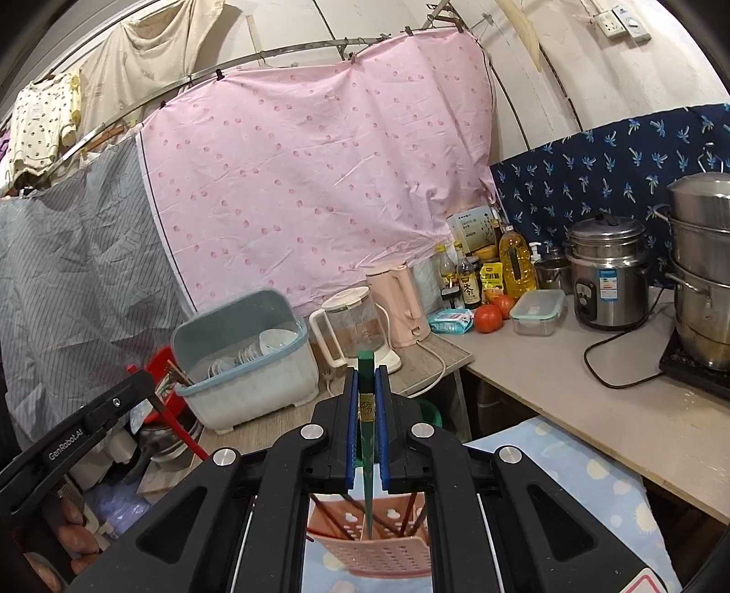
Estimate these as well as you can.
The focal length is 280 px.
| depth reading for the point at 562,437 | 0.393 metres |
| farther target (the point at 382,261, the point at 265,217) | the point at 382,261 |
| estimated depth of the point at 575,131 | 0.653 metres |
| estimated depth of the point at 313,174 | 0.863 metres |
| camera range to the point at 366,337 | 0.772 metres |
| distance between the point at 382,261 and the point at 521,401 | 0.674 metres |
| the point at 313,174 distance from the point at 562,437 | 0.994 metres |
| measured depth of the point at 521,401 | 0.509 metres |
